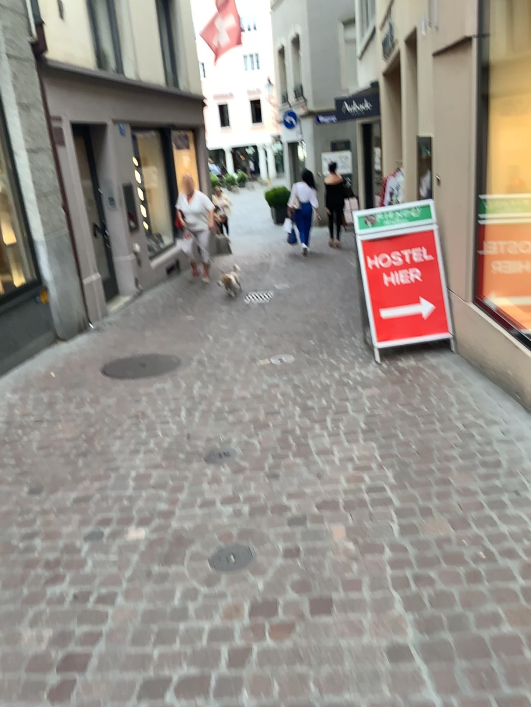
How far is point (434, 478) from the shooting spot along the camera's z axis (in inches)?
110

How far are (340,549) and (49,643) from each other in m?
1.12

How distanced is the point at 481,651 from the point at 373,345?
308 cm

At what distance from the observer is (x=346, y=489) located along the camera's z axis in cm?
281

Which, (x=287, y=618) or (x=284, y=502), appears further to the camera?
(x=284, y=502)

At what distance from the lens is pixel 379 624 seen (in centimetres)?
198

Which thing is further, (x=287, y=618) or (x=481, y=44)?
(x=481, y=44)

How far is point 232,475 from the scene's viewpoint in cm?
309

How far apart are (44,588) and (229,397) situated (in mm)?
2037

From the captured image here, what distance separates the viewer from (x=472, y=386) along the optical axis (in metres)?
3.82

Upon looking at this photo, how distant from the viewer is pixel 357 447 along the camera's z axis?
10.5 ft

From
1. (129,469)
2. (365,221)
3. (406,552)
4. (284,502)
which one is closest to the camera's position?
(406,552)

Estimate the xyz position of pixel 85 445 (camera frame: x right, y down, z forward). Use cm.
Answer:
(-109, 61, 363)

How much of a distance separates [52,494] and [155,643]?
132cm

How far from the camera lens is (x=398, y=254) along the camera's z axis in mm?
4680

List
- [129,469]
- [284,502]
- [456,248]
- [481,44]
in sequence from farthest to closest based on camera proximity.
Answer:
[456,248]
[481,44]
[129,469]
[284,502]

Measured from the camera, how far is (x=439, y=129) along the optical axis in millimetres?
4207

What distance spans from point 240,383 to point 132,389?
84 cm

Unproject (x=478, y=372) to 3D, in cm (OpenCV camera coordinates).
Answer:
(148, 19, 408)

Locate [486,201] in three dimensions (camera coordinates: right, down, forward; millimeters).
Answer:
(1729, -1122, 4598)

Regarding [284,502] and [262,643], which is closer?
[262,643]

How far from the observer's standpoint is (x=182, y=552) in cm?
249

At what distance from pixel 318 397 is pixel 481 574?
1972mm
